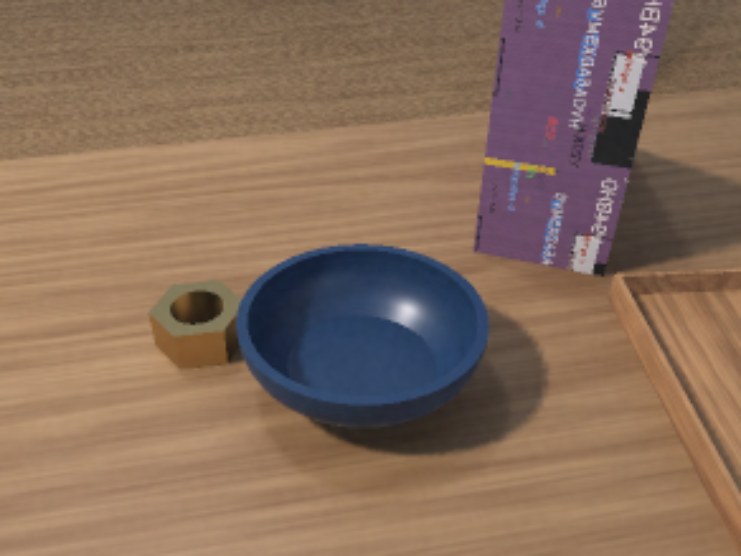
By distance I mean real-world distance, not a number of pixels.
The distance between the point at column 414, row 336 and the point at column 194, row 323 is 0.090 metres.
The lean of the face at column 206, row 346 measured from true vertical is 1°.
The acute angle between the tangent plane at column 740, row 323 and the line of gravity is 90°.
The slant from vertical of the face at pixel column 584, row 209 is 0°.
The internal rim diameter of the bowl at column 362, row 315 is 0.081 metres.
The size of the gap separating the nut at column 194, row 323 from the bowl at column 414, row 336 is 0.008 metres.
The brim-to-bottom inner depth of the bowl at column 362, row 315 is 0.023 metres.
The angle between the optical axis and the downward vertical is 53°.
